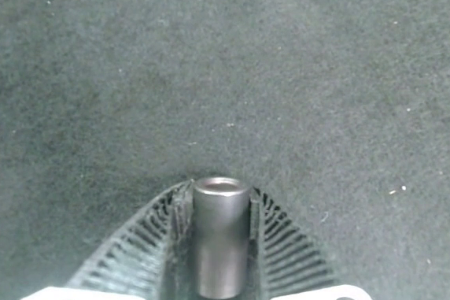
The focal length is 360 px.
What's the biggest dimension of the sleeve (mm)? Approx. 37mm.
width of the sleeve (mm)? Approx. 17mm.
